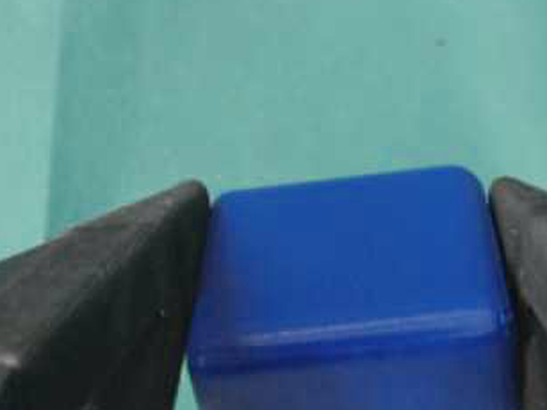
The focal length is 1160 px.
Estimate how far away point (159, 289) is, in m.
0.13
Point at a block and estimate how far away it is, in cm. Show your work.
Position in the image: (353, 332)
Edges: (193, 385), (513, 348)
Span in the image = sqrt((513 - 193)^2 + (385 - 348)^2) = 322 px
Actual span ≈ 3.7 cm
Depth = focal length * actual span / span in the image = 1160 * 3.7 / 322 = 13.3 cm
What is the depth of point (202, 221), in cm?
15.2
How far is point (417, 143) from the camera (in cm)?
34.0
